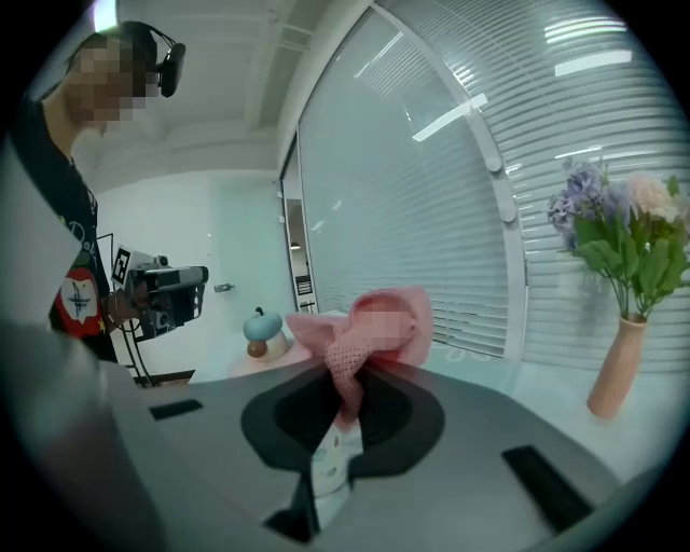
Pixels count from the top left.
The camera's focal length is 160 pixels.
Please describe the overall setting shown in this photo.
The photo shows a bright, predominantly white indoor room with large glass panels and horizontal blinds, seen through a wide-angle lens. A grey and black gripper occupies the foreground, with a pink textured cloth near its jaws. Several decorative items stand on the pale surface beyond it.
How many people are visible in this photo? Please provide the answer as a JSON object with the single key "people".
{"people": 1}
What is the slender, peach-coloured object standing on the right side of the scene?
It is a vase.
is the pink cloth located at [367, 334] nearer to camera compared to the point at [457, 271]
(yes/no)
yes
